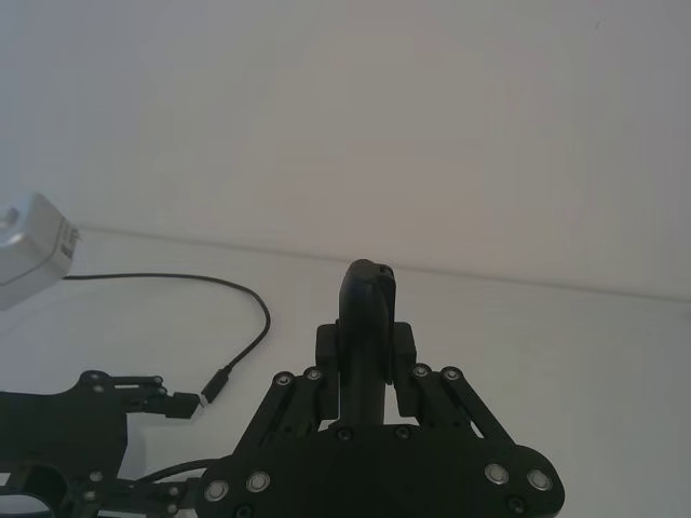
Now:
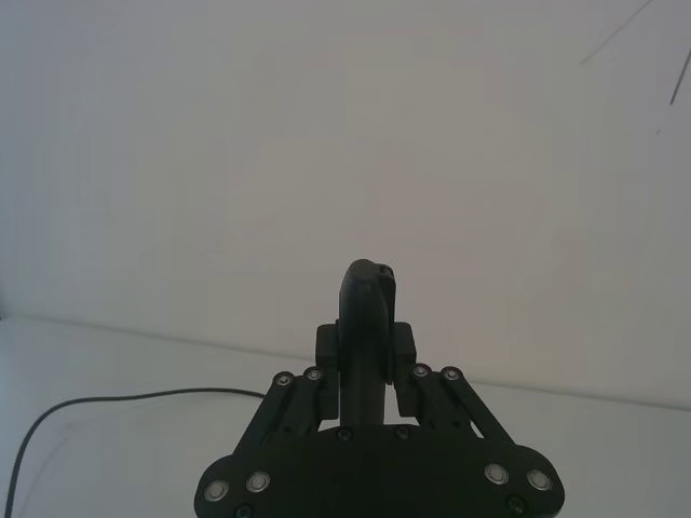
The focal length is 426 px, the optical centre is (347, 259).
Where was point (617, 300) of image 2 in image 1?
[550, 190]
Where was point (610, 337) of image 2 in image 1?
[542, 225]
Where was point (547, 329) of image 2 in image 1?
[488, 218]
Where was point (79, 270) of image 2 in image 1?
[22, 154]
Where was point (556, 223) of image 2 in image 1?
[503, 112]
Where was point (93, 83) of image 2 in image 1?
out of view
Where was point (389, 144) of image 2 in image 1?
[350, 21]
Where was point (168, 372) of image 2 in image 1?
[123, 254]
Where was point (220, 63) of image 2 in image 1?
out of view
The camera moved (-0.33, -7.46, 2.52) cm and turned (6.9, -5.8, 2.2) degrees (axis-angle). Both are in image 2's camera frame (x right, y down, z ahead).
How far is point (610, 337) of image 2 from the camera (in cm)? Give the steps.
Match in image 1: (542, 225)
Lens distortion: small
With the camera's turn undone = (542, 225) rotated by (-6.9, 5.8, -2.2) degrees = (596, 267)
Disparity in y = 267 - 337 = -70 px
Pixels from centre = 267 - 259 = 8 px
Depth = (focal length · move down - pixels from centre · move ahead) / disparity = (426 · (-7.46) - 8 · 2.52) / (-70) = (-3177.96 - 20.16) / (-70) = -3198.12 / (-70) = 45.7 cm
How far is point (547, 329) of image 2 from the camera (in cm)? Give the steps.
Match in image 1: (488, 218)
Lens distortion: small
With the camera's turn undone = (488, 218) rotated by (-6.9, 5.8, -2.2) degrees = (536, 262)
Disparity in y = 262 - 329 = -67 px
Pixels from centre = 262 - 259 = 3 px
Depth = (focal length · move down - pixels from centre · move ahead) / disparity = (426 · (-7.46) - 3 · 2.52) / (-67) = (-3177.96 - 7.56) / (-67) = -3185.52 / (-67) = 47.5 cm
